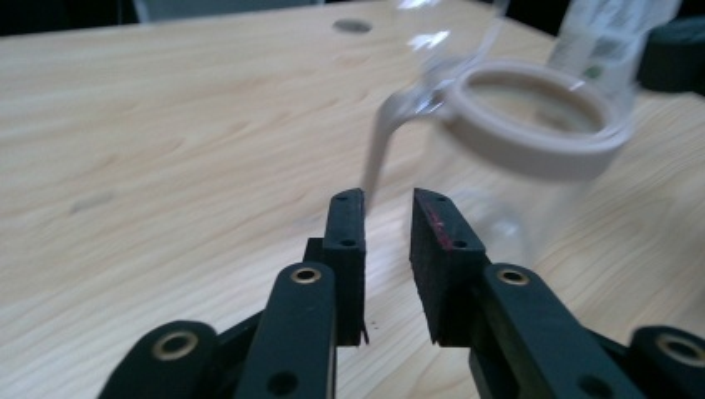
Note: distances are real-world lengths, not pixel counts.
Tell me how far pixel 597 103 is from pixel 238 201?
0.20 metres

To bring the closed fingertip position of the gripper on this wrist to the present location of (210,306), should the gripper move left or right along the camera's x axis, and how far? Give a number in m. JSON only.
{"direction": "left", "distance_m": 0.077}

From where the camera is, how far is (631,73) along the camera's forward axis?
266mm

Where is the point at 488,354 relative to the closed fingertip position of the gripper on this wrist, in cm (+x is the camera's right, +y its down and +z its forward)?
(1.7, 2.3, -4.3)

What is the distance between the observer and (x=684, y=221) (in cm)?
24.7

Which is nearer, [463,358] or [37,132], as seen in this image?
[463,358]

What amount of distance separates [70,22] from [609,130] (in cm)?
156.7

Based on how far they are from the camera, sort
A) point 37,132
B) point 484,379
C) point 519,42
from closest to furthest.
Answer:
point 484,379, point 37,132, point 519,42

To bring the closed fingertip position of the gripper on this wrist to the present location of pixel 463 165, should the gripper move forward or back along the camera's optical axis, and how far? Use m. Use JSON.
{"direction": "forward", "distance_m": 0.044}

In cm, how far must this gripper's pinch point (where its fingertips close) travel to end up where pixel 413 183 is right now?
14.1

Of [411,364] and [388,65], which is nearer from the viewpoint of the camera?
[411,364]

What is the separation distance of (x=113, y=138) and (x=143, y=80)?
0.09 m

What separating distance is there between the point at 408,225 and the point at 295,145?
106mm

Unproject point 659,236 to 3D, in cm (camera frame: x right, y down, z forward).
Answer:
(20.0, 2.4, 23.4)

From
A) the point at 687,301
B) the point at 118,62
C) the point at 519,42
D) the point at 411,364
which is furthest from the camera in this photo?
the point at 519,42

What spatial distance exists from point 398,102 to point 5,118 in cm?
28.9

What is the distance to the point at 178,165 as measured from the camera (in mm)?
240

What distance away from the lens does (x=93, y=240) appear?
7.52 inches

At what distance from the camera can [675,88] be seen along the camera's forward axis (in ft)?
0.47

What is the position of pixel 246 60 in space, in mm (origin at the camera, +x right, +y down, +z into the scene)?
(-106, -140, 361)

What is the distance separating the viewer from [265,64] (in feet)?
1.18

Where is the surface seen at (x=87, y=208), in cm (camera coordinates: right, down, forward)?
(-15.3, 0.5, 20.6)

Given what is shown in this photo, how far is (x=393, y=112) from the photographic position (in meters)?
0.15

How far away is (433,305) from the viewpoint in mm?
84

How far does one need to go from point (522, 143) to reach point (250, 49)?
333 millimetres

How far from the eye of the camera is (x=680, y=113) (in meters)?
0.37

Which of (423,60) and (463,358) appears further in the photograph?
(423,60)
